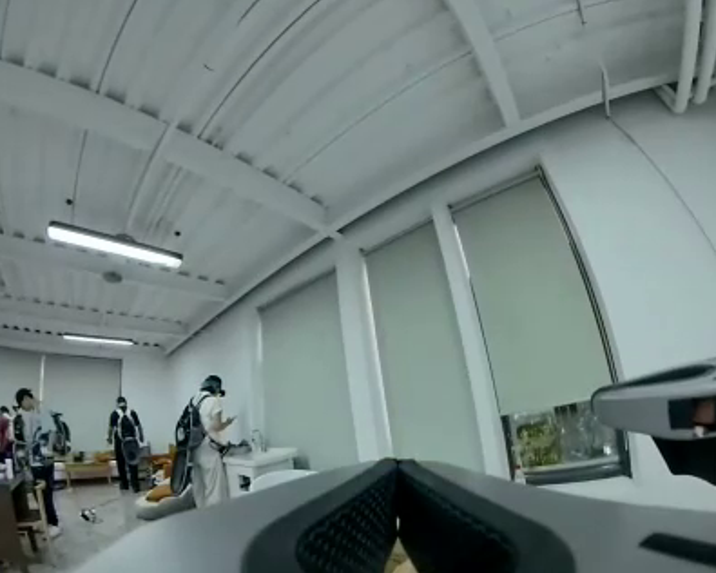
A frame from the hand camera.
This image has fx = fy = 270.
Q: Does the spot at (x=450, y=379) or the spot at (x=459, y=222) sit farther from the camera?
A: spot at (x=459, y=222)
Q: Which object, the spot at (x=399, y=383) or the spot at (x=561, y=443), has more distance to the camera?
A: spot at (x=399, y=383)
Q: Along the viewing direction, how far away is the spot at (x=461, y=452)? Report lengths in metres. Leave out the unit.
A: 1.53
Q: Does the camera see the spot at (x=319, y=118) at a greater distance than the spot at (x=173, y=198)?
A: No
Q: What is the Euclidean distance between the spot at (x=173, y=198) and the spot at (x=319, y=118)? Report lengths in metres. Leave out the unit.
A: 1.37
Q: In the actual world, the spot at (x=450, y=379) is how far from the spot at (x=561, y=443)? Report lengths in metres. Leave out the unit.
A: 0.85
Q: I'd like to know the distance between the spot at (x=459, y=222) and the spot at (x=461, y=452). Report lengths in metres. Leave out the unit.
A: 1.70
